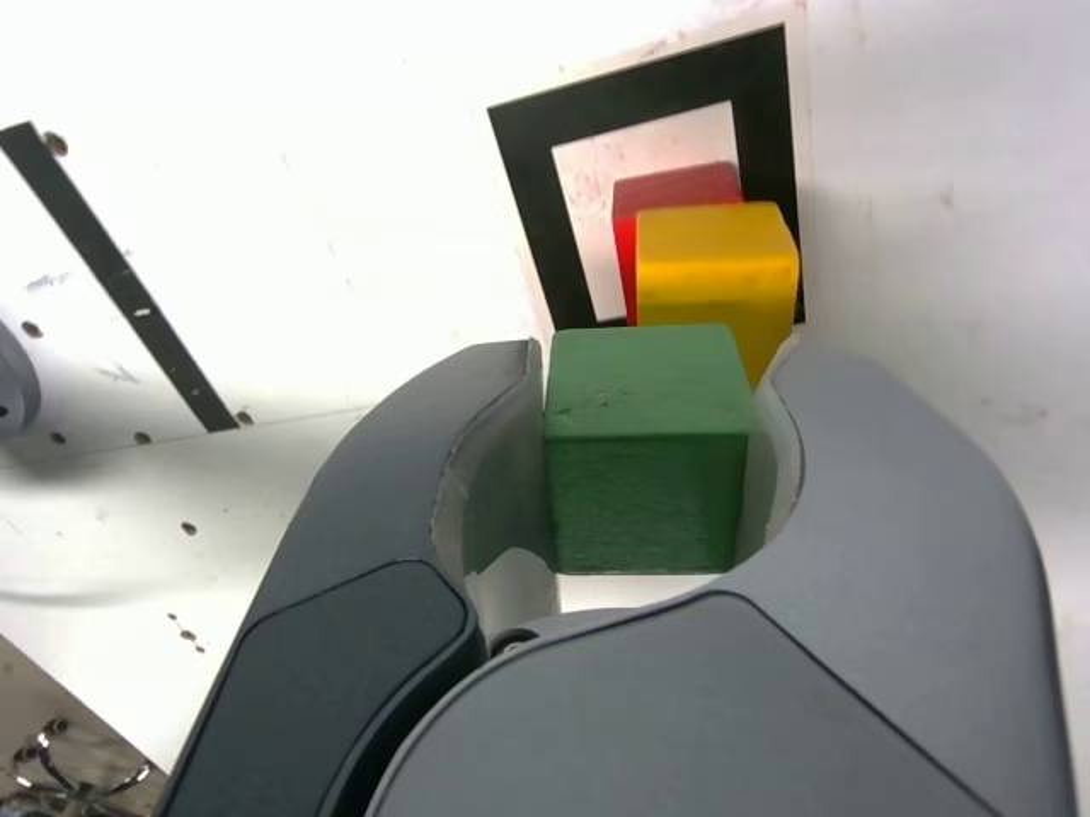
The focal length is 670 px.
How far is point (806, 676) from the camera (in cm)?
5.5
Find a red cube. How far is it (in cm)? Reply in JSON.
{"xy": [699, 186], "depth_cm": 21.5}
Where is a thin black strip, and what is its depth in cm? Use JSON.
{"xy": [157, 327], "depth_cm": 30.0}
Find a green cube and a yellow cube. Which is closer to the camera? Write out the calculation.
Green cube: at (649, 404), depth ≈ 11.0 cm
Yellow cube: at (721, 262), depth ≈ 16.7 cm
Compare the depths: 11.0 < 16.7
Closer to the camera: green cube
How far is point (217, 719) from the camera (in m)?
0.062
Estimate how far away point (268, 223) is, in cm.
26.2
